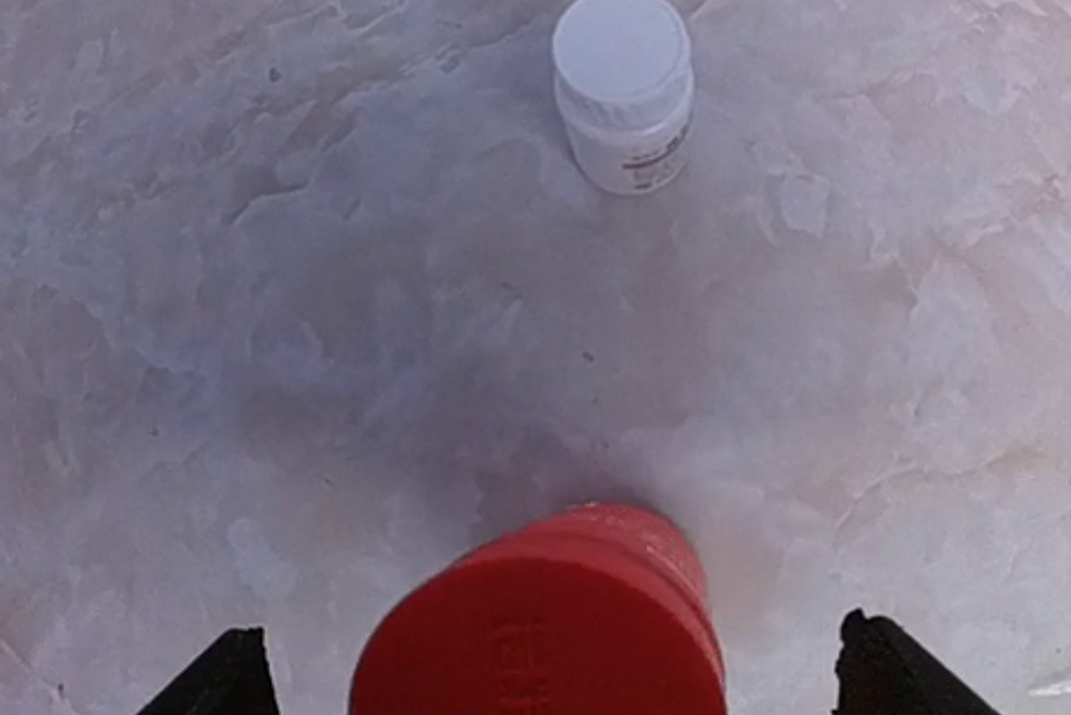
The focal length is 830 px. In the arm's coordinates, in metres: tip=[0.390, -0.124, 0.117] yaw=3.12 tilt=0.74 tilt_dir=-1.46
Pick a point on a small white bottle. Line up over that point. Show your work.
Small white bottle: pixel (624, 78)
Where the gripper would land: (608, 577)
Gap right in the picture ≈ 0.011 m
Gap up in the picture ≈ 0.106 m
Picture right, in the arm's axes = (cos(yaw), sin(yaw)) = (cos(3.12), sin(3.12)) = (-1.000, 0.022)
Picture up, in the arm's axes = (-sin(yaw), cos(yaw)) = (-0.022, -1.000)
Move = gap right * picture right + gap up * picture up = 0.011 * (-1.000, 0.022) + 0.106 * (-0.022, -1.000) = (-0.013, -0.106) m
Target = tip + move = (0.390, -0.124) + (-0.013, -0.106) = (0.377, -0.230) m
Distance to move = sqrt((-0.013)^2 + (-0.106)^2) = 0.107 m
Already lined up (within 0.02 m)? 0.107 >= 0.02, so no
